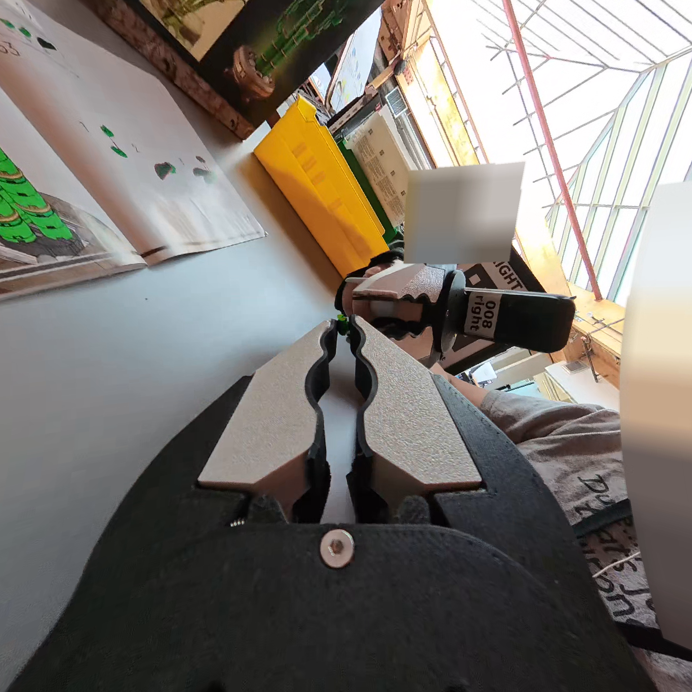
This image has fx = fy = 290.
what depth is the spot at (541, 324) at 224 mm
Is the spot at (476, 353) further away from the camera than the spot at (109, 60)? Yep
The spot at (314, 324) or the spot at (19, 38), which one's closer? The spot at (19, 38)
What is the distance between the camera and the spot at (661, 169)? 4743 mm
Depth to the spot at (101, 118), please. 191 mm
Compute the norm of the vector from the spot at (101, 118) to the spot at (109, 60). 99 mm
